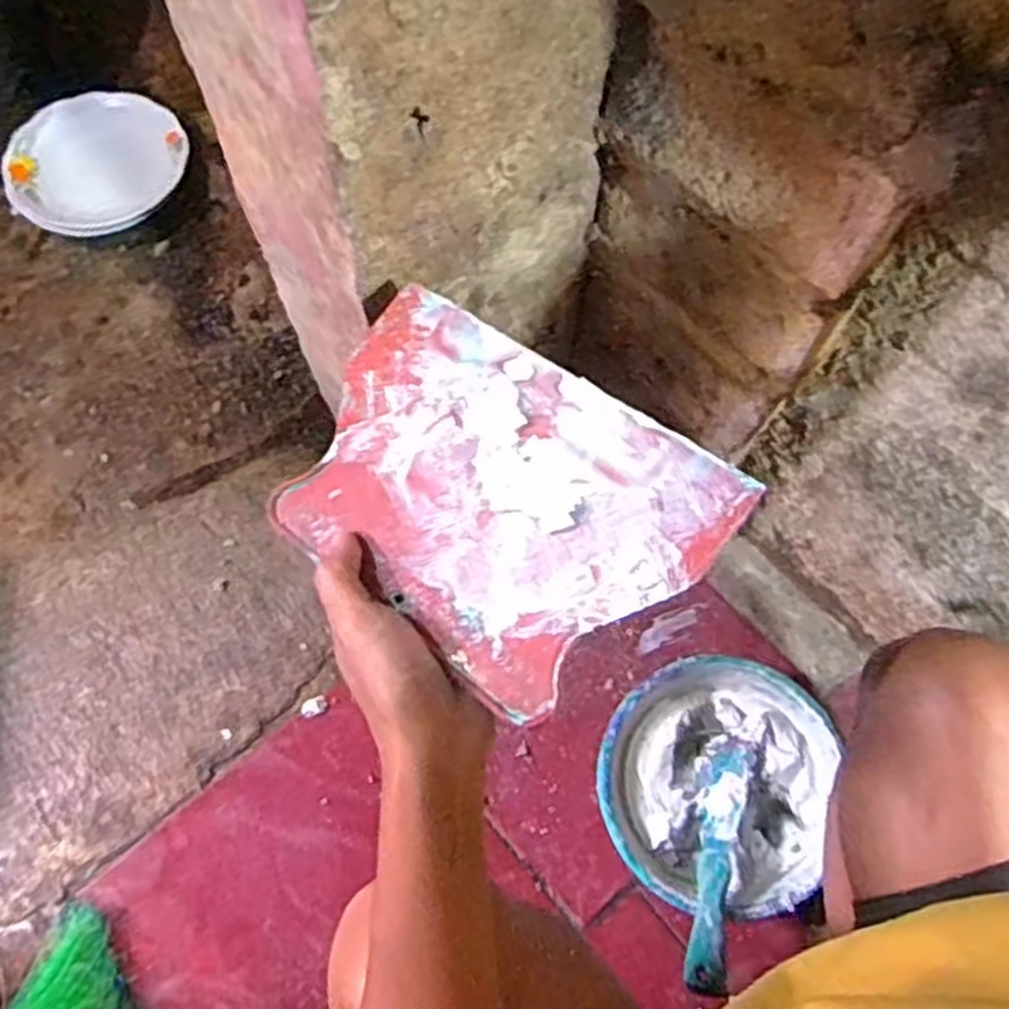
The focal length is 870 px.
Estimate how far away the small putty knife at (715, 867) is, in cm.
68.5
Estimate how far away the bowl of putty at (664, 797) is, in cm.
73.2
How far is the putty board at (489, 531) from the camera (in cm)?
40.3
